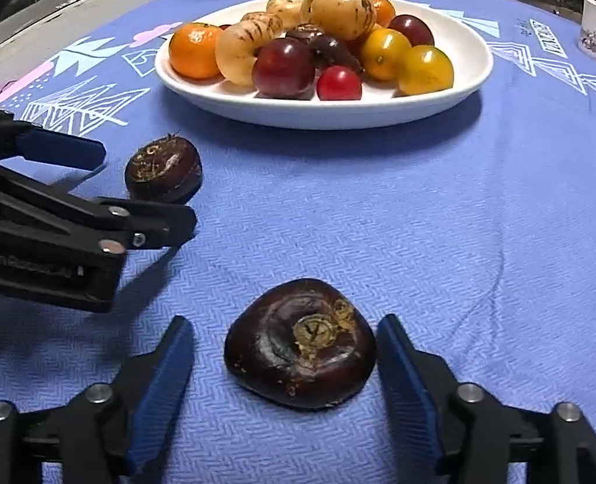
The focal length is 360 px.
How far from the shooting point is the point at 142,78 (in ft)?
0.937

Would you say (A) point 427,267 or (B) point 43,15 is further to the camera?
(B) point 43,15

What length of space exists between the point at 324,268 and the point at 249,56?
0.151 meters

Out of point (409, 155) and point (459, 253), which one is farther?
point (409, 155)

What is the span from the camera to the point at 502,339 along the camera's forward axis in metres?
0.119

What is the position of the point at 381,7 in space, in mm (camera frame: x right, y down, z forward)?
(77, -207, 263)

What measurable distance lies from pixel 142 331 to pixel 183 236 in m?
0.044

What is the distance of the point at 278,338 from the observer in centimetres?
10.6

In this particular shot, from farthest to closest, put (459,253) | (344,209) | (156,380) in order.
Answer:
(344,209) > (459,253) > (156,380)

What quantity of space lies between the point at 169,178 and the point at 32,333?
10.1 centimetres

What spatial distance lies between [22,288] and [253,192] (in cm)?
12.1

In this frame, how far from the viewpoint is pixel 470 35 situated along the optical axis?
0.235 m

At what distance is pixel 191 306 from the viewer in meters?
0.137

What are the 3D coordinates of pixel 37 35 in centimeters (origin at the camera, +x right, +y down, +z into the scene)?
(-94.9, -75.6, 88.7)

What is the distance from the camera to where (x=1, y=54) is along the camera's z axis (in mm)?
791

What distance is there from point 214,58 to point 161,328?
189 mm

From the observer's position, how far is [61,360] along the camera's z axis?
12.0 cm

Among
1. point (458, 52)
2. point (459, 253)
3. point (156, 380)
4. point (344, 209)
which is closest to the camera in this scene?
point (156, 380)

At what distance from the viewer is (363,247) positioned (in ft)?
0.499

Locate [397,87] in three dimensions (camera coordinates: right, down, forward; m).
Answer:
(0.069, -0.105, 0.224)

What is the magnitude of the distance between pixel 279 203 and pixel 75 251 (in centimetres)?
10.7

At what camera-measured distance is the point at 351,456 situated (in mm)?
97

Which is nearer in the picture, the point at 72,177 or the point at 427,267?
the point at 427,267
